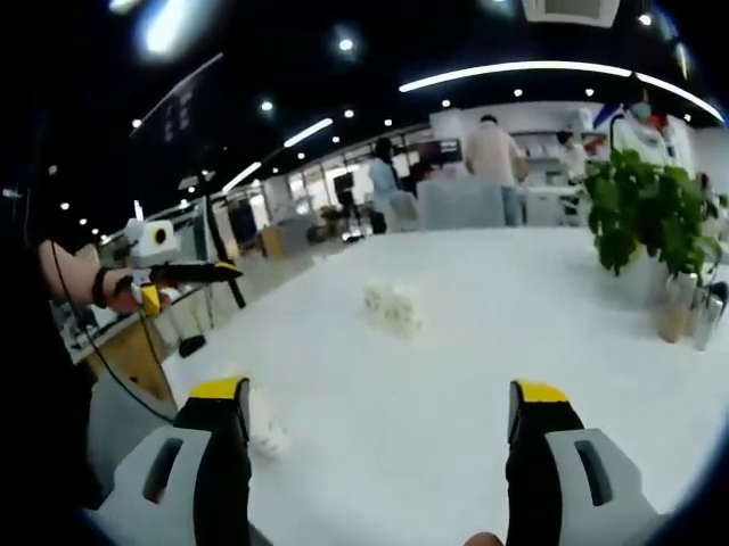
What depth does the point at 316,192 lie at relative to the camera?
5.338 m

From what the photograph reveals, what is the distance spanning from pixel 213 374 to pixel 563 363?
632 mm

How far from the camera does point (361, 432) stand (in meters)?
0.247

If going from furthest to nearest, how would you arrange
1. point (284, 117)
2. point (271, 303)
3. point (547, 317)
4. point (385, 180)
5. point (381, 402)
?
point (284, 117) → point (385, 180) → point (271, 303) → point (547, 317) → point (381, 402)

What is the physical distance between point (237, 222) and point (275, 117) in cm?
270.8

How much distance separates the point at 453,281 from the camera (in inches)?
23.16

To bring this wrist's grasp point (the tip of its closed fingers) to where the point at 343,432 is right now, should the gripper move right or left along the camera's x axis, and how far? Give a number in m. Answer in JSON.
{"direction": "left", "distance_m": 0.052}

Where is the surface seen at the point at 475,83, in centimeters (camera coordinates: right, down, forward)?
(183.5, -358.9, 313.3)

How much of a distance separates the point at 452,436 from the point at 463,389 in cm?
7.4

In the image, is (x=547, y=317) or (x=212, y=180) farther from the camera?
(x=212, y=180)

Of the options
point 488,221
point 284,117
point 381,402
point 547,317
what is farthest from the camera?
point 284,117

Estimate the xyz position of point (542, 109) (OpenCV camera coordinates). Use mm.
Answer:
(3205, -3228, 2977)

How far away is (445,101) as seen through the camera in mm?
3873

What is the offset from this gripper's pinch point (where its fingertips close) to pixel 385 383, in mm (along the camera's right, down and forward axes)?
(2, 98, 195)

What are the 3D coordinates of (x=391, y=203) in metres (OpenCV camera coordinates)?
(0.158, -0.792, 2.515)

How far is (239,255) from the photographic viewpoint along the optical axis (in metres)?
5.098

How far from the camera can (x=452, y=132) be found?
428.1cm

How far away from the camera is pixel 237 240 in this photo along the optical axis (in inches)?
199.30

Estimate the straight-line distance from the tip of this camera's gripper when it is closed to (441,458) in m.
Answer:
0.159

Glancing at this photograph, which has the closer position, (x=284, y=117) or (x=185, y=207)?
(x=284, y=117)

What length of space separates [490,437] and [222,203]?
631.1 centimetres

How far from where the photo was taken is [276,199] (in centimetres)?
519.1

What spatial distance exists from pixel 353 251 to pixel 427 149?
2.324 m

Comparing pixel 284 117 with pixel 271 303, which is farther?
pixel 284 117

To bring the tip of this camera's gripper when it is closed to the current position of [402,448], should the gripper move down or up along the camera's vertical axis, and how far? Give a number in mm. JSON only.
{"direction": "down", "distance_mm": 134}

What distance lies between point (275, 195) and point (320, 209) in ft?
3.953

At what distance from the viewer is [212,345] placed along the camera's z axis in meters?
0.521
